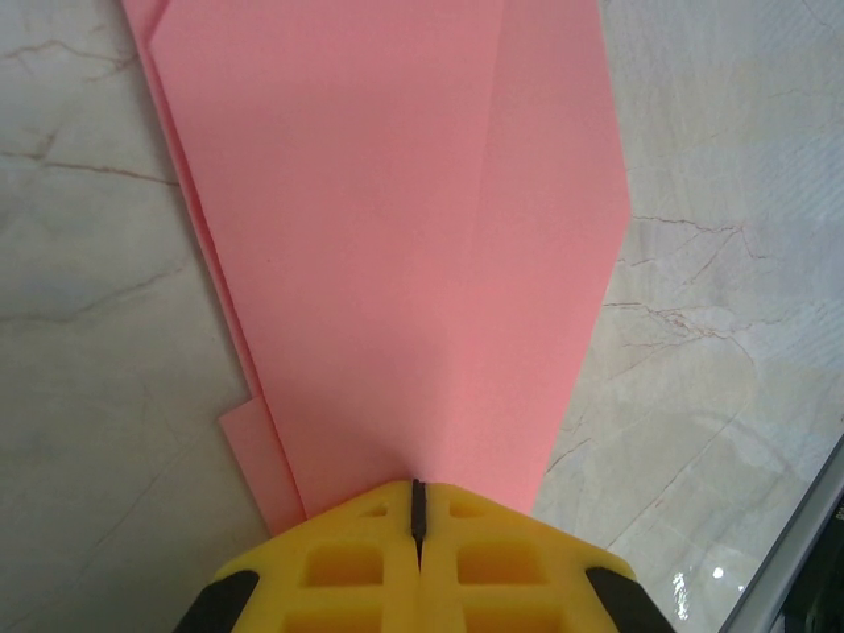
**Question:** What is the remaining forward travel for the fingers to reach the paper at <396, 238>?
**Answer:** Along where the gripper points, the separation between its tips and the paper at <396, 238> is 0.016 metres.

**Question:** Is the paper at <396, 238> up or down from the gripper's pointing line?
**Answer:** In the end effector's frame, pointing straight at the paper at <396, 238> requires the gripper to move up.

